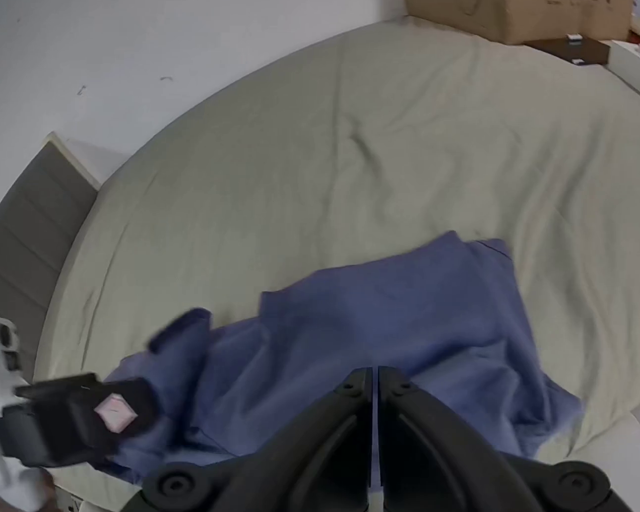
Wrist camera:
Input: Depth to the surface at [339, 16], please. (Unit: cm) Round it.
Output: about 77 cm
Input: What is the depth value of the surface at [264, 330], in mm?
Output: about 230 mm
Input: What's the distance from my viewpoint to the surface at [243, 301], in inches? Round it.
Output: about 11 in
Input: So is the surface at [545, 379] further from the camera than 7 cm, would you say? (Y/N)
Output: Y
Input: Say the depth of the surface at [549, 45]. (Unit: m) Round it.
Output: about 0.35 m
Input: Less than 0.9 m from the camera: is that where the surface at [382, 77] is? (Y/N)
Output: Y
